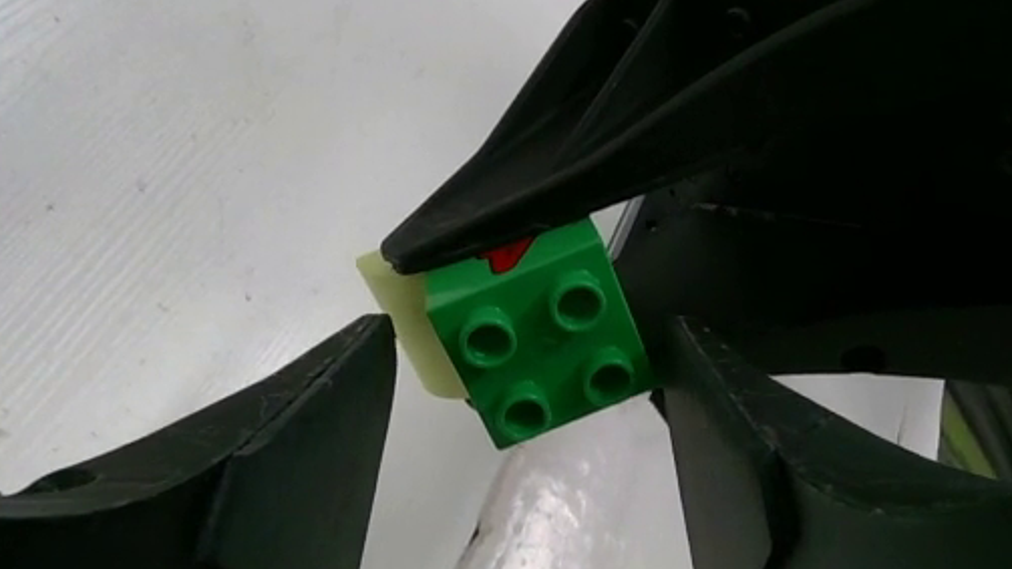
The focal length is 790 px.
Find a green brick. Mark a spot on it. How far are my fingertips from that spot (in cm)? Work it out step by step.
Where the fingertips would meet: pixel (524, 332), depth ≈ 14.9 cm
Green brick: pixel (538, 336), depth ≈ 13.4 cm
Ahead = object depth − fingertip depth = 13.4 − 14.9 = -1.5 cm
Right of the fingertips ≈ 0.3 cm
Down from the fingertips ≈ -0.1 cm
Straight-line distance = √(ahead² + right² + down²) = √((-1.5)² + 0.3² + (-0.1)²) = 1.5 cm
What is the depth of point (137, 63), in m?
0.328
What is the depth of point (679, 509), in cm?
55.6
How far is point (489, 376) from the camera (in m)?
0.135
